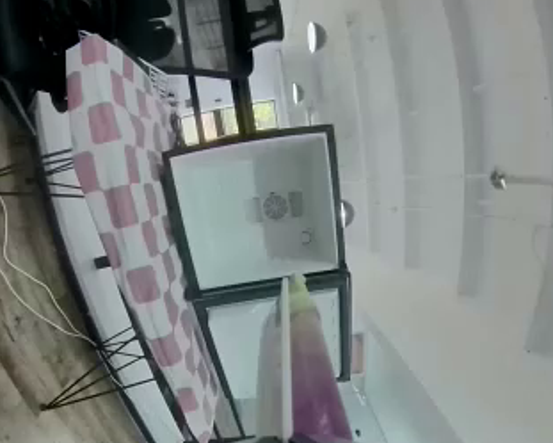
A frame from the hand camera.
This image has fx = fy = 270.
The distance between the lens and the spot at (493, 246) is 2.809 meters.
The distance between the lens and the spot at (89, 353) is 1.136 meters.
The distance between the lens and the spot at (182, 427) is 1.644 meters.
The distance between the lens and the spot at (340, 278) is 0.772 meters.
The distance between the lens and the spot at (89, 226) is 1.339 meters.
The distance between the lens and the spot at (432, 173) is 3.972 meters.
